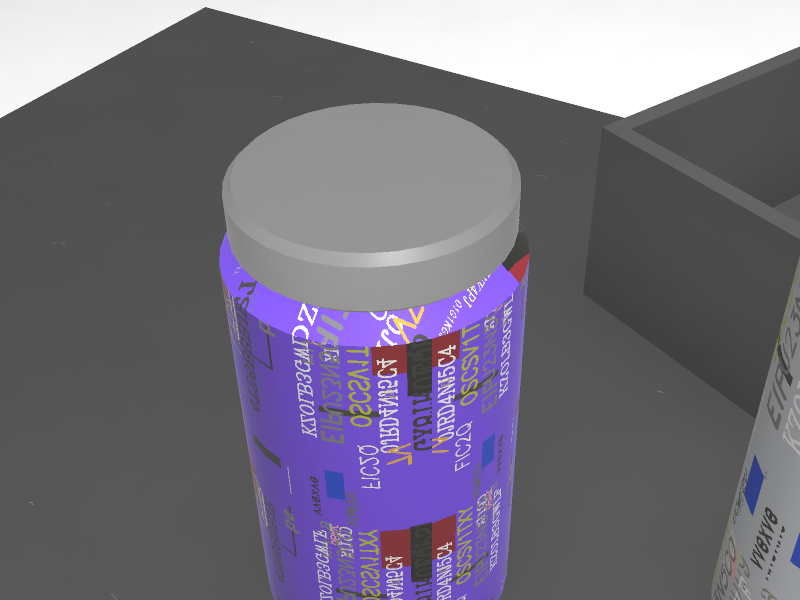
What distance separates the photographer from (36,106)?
551mm

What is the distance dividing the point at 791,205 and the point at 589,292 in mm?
113

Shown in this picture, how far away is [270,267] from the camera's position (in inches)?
8.43

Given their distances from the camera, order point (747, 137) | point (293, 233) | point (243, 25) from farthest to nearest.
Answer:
point (243, 25), point (747, 137), point (293, 233)

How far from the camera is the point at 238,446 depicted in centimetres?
35.8

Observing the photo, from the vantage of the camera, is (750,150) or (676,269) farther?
(750,150)

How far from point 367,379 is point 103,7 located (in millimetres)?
504

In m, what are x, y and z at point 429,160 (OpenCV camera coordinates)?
(0.006, -0.031, 0.232)

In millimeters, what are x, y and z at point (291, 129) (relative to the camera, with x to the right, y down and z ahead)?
(-25, -39, 244)

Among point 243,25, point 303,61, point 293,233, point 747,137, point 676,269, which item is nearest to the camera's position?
point 293,233

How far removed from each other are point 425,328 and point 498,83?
0.369 meters

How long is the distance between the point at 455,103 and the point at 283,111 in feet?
0.291

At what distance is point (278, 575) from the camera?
28.6 cm

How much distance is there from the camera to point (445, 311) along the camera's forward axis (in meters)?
0.218

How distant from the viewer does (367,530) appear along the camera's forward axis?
0.823 ft

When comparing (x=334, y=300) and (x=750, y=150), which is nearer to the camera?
(x=334, y=300)

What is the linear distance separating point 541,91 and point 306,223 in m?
0.364

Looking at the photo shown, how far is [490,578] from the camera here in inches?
11.25

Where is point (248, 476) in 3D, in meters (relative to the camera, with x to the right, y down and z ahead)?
(-0.050, 0.058, 0.347)

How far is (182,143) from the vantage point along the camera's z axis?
51.8 centimetres

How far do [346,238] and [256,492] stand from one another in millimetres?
95

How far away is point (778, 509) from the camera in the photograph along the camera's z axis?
249 mm

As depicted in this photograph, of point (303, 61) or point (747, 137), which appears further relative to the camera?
point (303, 61)
